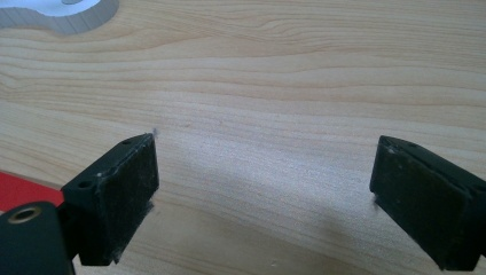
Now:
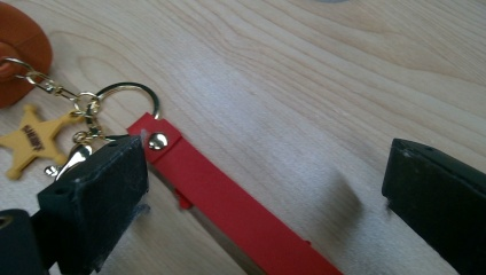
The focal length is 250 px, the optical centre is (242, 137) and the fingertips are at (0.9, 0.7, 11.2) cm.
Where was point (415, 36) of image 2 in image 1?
[156, 25]
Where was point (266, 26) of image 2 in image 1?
[39, 65]
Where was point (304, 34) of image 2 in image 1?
[69, 59]
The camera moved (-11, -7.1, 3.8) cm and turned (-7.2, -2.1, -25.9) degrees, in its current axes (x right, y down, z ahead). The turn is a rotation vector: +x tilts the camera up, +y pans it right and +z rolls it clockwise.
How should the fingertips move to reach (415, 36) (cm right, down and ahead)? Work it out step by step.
Same point in image 1: (156, 25)
Lens distortion: small
Without the rotation = (156, 25) rotated by (7.2, 2.1, 25.9) degrees = (228, -40)
Shift in x = 228 − 415 = -187 px
Pixels from centre = 228 − 242 = -14 px
Depth = (focal length × move right − pixels from centre × move ahead) ÷ shift = (250 × (-11) − (-14) × 3.8) ÷ (-187) = (-2750 − (-53.2)) ÷ (-187) = -2696.8 ÷ (-187) = 14.4 cm
Right of the camera ≈ 10.1 cm
Down from the camera ≈ -5.9 cm
Offset = (right, down, depth) − fingertips = (10.1, -5.9, 14.4) − (0.9, 0.7, 11.2) = (9.2, -6.6, 3.2) cm
Between the fingers? no
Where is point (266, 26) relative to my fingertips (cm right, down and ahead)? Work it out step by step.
Same point in image 1: (39, 65)
Lens distortion: small
Without the rotation = (39, 65) rotated by (7.2, 2.1, 25.9) degrees = (101, -52)
Shift in x = 101 − 266 = -165 px
Pixels from centre = 101 − 242 = -141 px
Depth = (focal length × move right − pixels from centre × move ahead) ÷ shift = (250 × (-11) − (-141) × 3.8) ÷ (-165) = (-2750 − (-535.8)) ÷ (-165) = -2214.2 ÷ (-165) = 13.4 cm
Right of the camera = (x − centre x) × depth ÷ focal length = (266 − 242) × 13.4 ÷ 250 = 1.3 cm
Down from the camera = (y − centre y) × depth ÷ focal length = (26 − 137) × 13.4 ÷ 250 = -5.9 cm
Offset = (right, down, depth) − fingertips = (1.3, -5.9, 13.4) − (0.9, 0.7, 11.2) = (0.4, -6.6, 2.2) cm
Between the fingers? no
